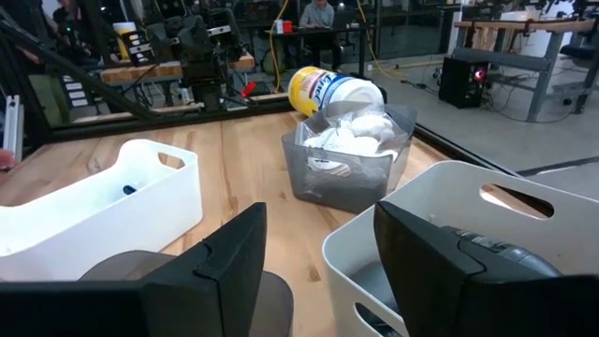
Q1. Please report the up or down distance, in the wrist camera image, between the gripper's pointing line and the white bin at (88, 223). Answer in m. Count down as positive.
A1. 0.079

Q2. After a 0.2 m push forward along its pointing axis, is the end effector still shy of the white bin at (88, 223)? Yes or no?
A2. no

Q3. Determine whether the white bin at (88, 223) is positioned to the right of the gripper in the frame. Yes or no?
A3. no

